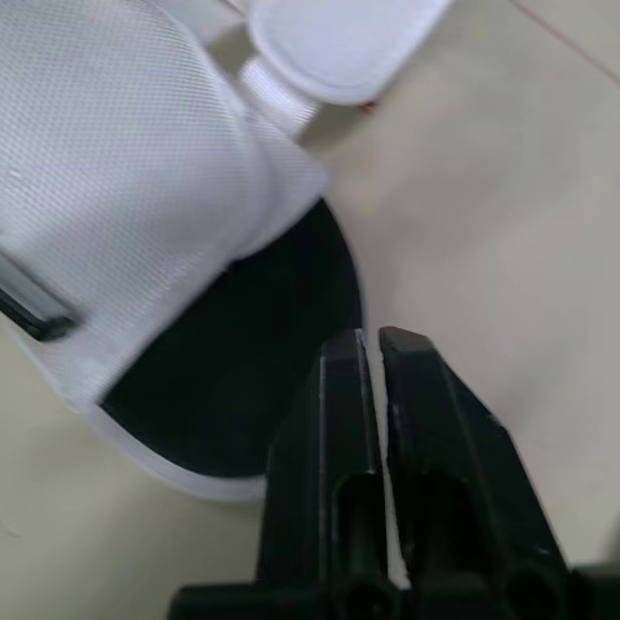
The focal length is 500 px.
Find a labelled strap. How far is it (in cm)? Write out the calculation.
Pixel: (289, 109)
Edges: (241, 70), (308, 122)
Span in the image = sqrt((308 - 241)^2 + (122 - 70)^2) = 85 px
True span: about 2.4 cm
Depth = focal length * true span / span in the image = 500 * 2.4 / 85 = 14.1 cm
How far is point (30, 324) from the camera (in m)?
0.10
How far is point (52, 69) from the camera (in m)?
0.11
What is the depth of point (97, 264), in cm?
11.0
